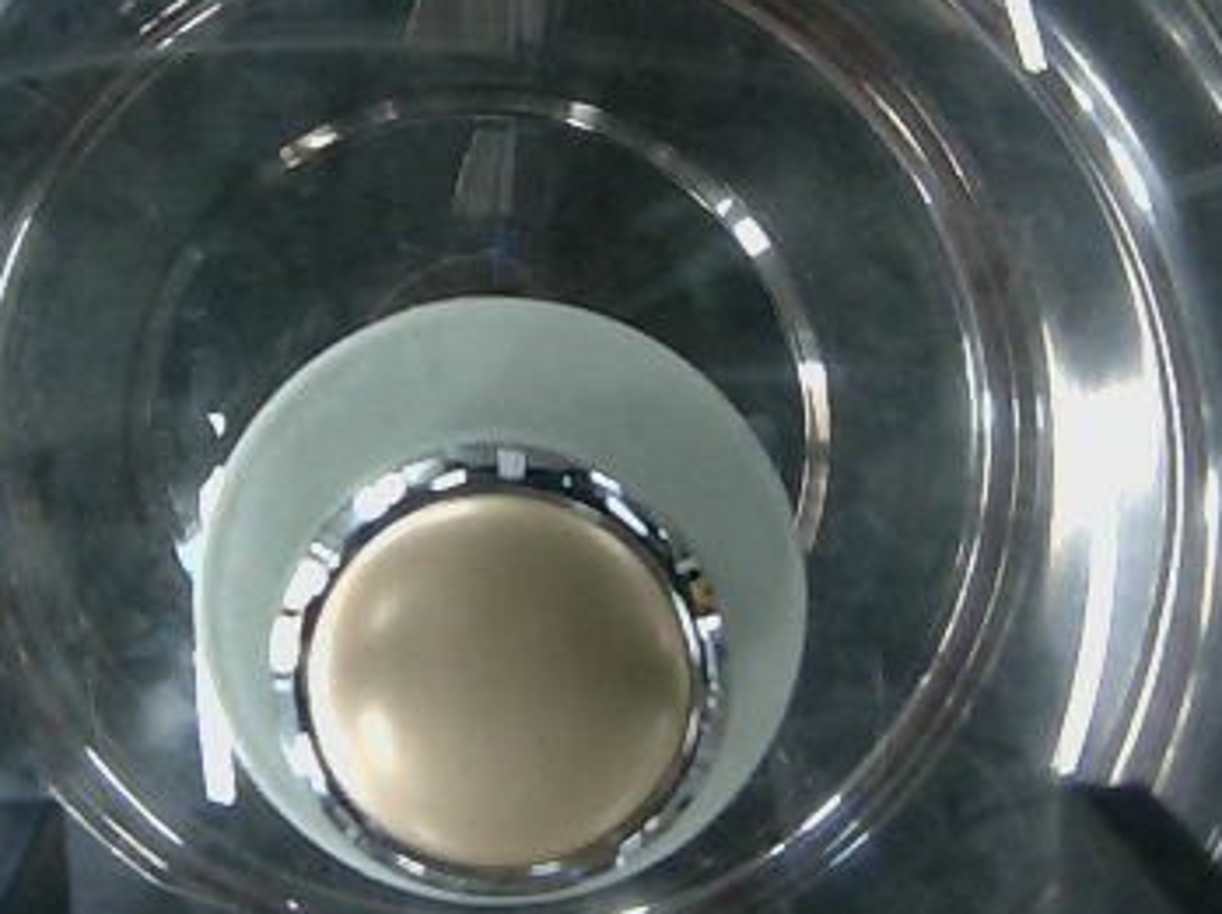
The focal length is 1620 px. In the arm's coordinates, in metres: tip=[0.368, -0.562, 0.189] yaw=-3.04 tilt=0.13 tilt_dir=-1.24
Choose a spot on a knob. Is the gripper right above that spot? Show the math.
Knob: at (509, 691)
Going straight down, the gripper lands at: (551, 828)
Error right in the image ≈ -0.004 m
Error up in the image ≈ 0.017 m
Image right, in the arm's axes = (cos(yaw), sin(yaw)) = (cos(-3.04), sin(-3.04)) = (-0.995, -0.101)
Image up, in the arm's axes = (-sin(yaw), cos(yaw)) = (0.101, -0.995)
Move = error right · image right + error up · image up = -0.004 · (-0.995, -0.101) + 0.017 · (0.101, -0.995) = (0.006, -0.017) m
Goal = tip + move = (0.368, -0.562) + (0.006, -0.017) = (0.374, -0.579) m
Distance to move = √(0.006² + (-0.017)²) = 0.018 m
Lined up (within 0.02 m)? 0.018 < 0.02, so yes
